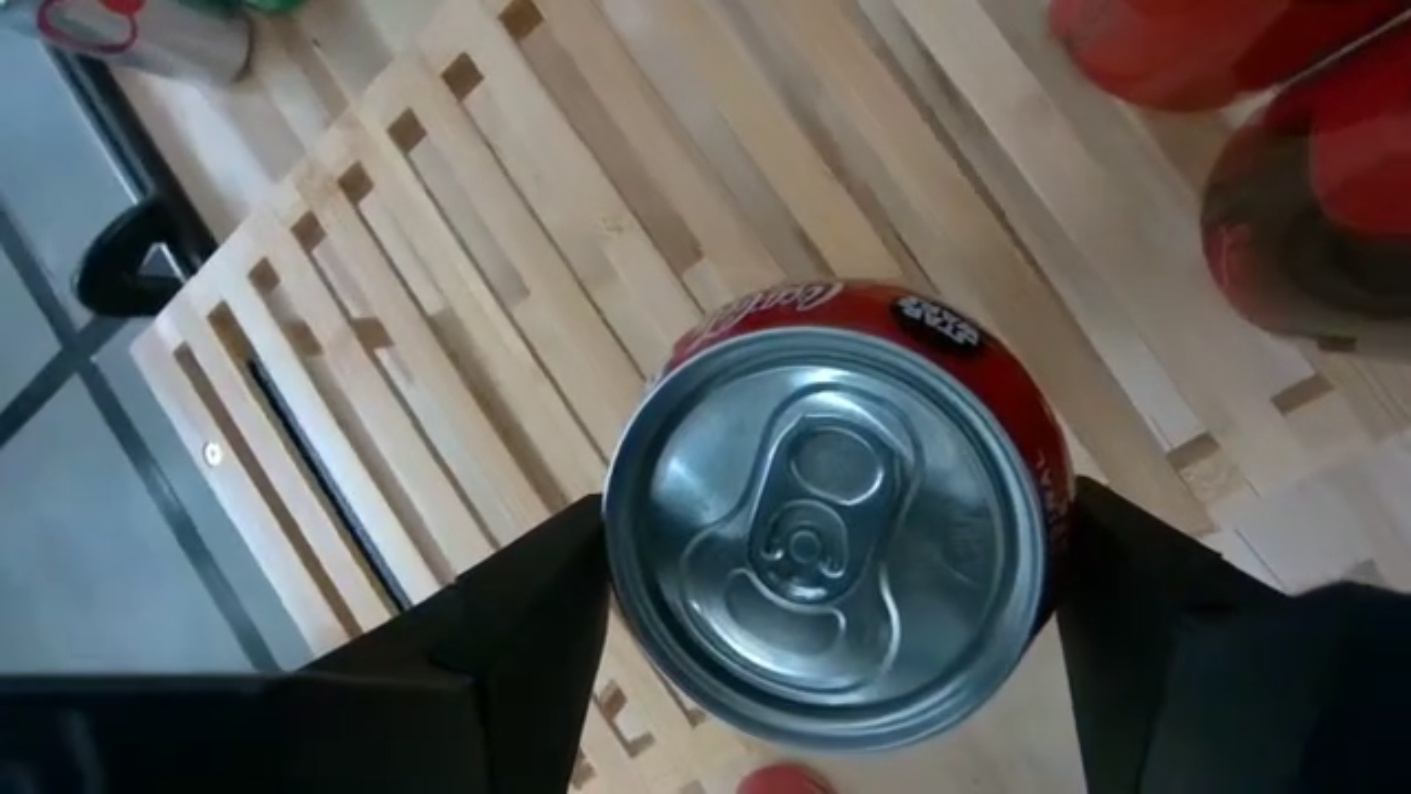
**Question:** How wide is the can at pixel column 841, row 497, so I know how far to open the claw? No need to be exact. Spell it out.
**Answer:** fifty-six millimetres

**Question:** Using depth, how far is the can at pixel column 841, row 497 from the red canned beverage at pixel column 1173, row 54? No need to be exact. Spell it out.
**Answer:** one hundred twenty-seven millimetres

